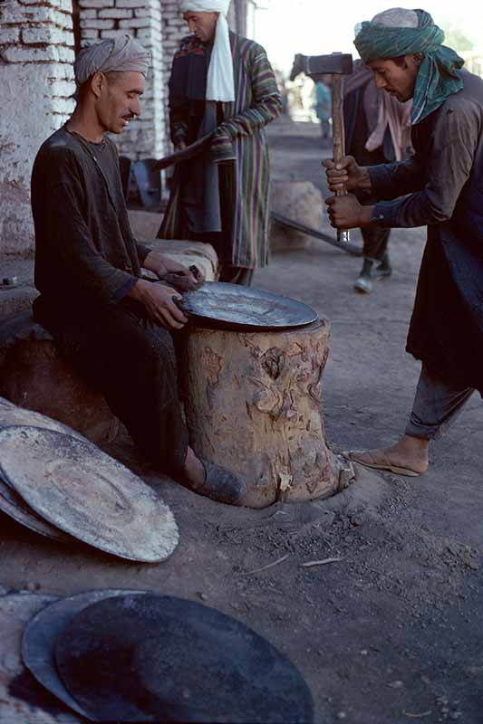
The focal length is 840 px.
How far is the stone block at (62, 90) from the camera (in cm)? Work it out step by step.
Endpoints: (50, 88), (75, 88)
True size: about 14.7 cm
Apparent size = 75 - 50 = 25 px
Distance = focal length * true size / apparent size = 840 * 14.7 / 25 = 493.9 cm
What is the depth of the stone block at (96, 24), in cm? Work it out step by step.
Endpoints: (80, 23), (117, 23)
True size: about 32.1 cm
Apparent size = 117 - 80 = 37 px
Distance = focal length * true size / apparent size = 840 * 32.1 / 37 = 728.8 cm
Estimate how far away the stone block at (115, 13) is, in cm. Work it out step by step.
Endpoints: (98, 12), (133, 14)
True size: about 30.3 cm
Apparent size = sqrt((133 - 98)^2 + (14 - 12)^2) = 35 px
Distance = focal length * true size / apparent size = 840 * 30.3 / 35 = 727.2 cm
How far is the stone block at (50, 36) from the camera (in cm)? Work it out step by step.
Endpoints: (21, 37), (73, 37)
True size: about 29.5 cm
Apparent size = 73 - 21 = 52 px
Distance = focal length * true size / apparent size = 840 * 29.5 / 52 = 476.5 cm
